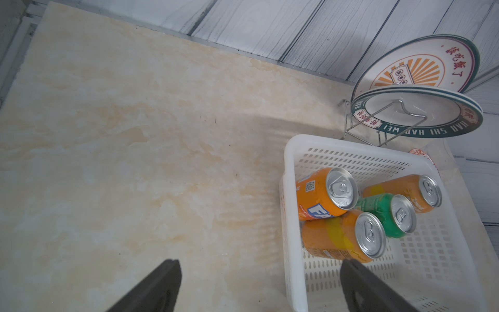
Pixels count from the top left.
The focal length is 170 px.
**Question:** Along the tool's pointing axis, how far past the tip is the basket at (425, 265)?
**Answer:** 0.151 meters

**Question:** Sideways move to line up with the orange can at (326, 190), please.
**Answer:** right by 0.090 meters

**Question:** Shift needed to aim at the basket, excluding any forward motion?
**Answer:** right by 0.325 meters / down by 0.224 meters

**Question:** Which side of the fingers is the green can at (390, 207) on, and how far over?
**Answer:** right by 0.198 meters

